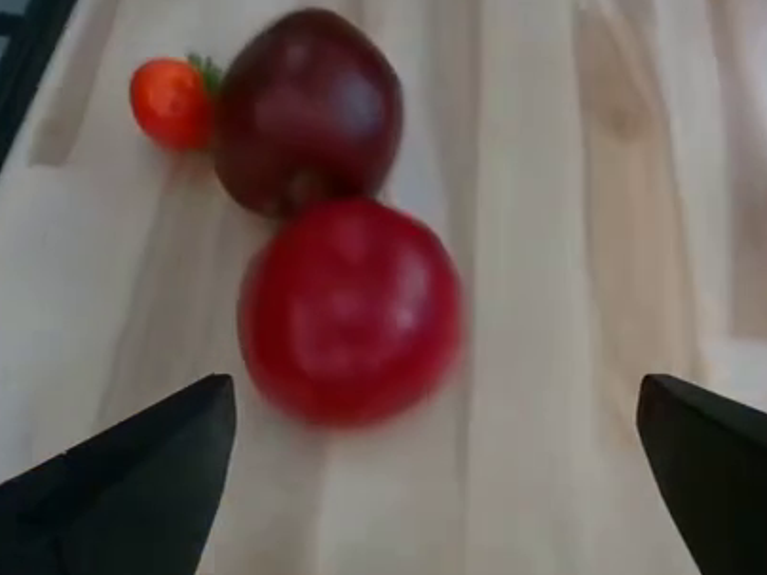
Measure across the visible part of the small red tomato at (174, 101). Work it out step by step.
Physical size ≈ 3.4 cm
Edge pixels: (174, 57), (174, 150)
Apparent size = 150 − 57 = 93 px
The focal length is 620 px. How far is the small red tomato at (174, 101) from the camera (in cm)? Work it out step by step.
Distance = focal length × physical size / apparent size = 620 × 3.4 / 93 = 22.7 cm
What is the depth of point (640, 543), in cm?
19.8
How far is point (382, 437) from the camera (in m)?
0.206
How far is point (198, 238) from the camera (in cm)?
23.2
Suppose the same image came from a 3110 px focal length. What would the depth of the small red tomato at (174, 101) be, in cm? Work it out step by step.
Distance = focal length × physical size / apparent size = 3110 × 3.4 / 93 = 113.7 cm
